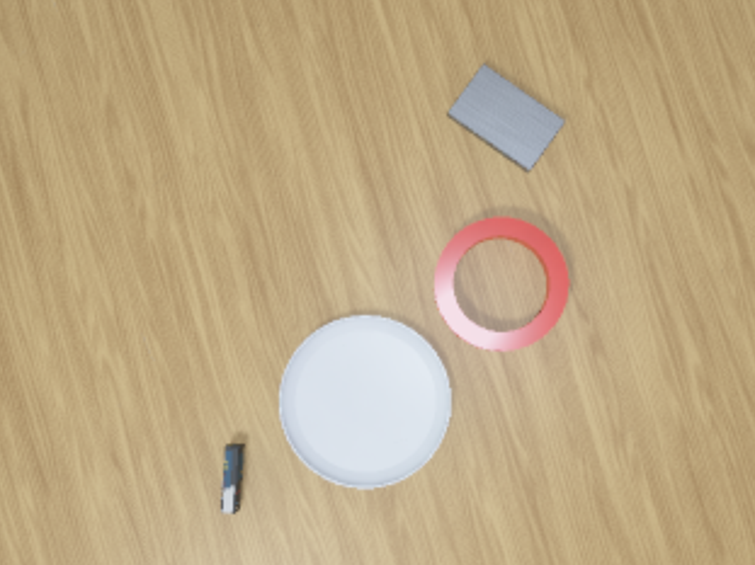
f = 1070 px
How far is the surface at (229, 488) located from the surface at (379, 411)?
13.2 cm.
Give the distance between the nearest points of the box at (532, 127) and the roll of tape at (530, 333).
4.1 cm.
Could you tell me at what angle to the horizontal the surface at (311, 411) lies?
0°.
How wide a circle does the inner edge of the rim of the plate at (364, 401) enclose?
13.3 cm.
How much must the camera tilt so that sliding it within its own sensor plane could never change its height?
5°.
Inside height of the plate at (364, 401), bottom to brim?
1.0 cm.
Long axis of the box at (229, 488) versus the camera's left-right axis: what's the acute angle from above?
86°.
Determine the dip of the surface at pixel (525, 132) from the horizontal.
0°.
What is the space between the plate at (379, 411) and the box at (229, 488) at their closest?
3.5 cm.
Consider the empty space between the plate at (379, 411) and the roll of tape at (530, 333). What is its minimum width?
2.1 cm.
